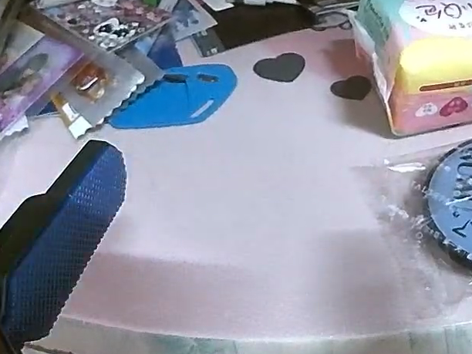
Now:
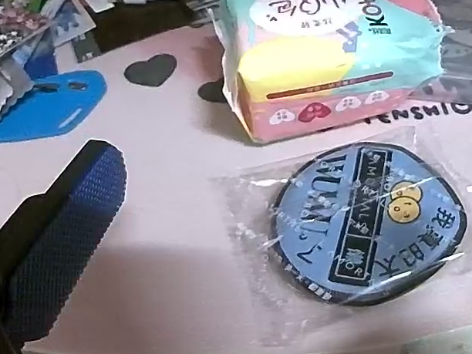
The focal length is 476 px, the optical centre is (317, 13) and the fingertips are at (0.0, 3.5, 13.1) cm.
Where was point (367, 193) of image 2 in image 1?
out of view
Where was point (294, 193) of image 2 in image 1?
[443, 177]
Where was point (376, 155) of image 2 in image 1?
out of view
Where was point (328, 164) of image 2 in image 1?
[469, 152]
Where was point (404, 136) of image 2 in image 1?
out of view
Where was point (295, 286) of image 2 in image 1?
[447, 260]
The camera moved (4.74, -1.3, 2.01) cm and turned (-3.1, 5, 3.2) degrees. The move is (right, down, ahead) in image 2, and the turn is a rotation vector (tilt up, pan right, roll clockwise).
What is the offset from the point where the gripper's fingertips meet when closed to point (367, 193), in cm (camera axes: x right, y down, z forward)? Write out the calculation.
Match in image 1: out of view, so can't triangulate
Estimated depth ≈ 16.6 cm
Right of the camera ≈ 1.8 cm
Down from the camera ≈ 6.6 cm
Offset = (right, down, depth) - fingertips = (1.8, 6.6, 16.6) - (0.0, 3.5, 13.1) = (1.8, 3.1, 3.5) cm
Between the fingers? no
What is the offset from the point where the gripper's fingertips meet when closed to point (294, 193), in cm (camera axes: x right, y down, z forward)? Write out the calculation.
Match in image 1: (443, 177)
Lens distortion: too large to triangulate
Estimated depth ≈ 16.9 cm
Right of the camera ≈ -0.9 cm
Down from the camera ≈ 6.7 cm
Offset = (right, down, depth) - fingertips = (-0.9, 6.7, 16.9) - (0.0, 3.5, 13.1) = (-0.9, 3.2, 3.8) cm
Between the fingers? no
